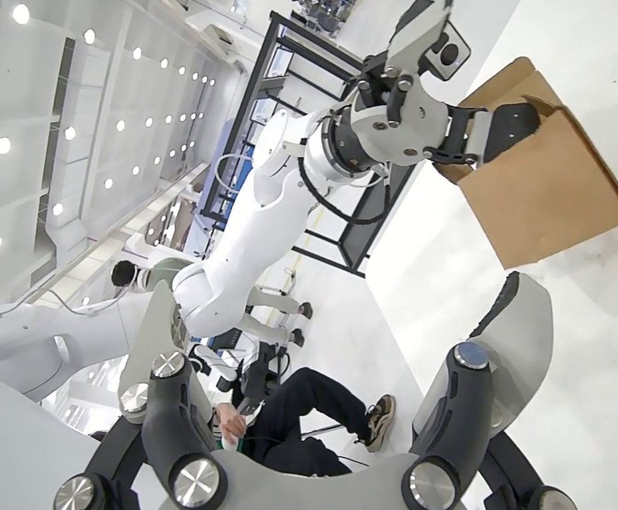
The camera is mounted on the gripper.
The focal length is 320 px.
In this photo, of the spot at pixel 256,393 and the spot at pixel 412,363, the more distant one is the spot at pixel 256,393.
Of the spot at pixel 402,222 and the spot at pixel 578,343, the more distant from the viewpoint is the spot at pixel 402,222.
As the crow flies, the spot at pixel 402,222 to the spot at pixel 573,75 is 34.1cm.
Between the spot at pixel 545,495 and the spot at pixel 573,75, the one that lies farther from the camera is the spot at pixel 573,75.
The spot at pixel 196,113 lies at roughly 607.4cm from the camera.
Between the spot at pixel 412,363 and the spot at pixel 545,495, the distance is 40.8cm.
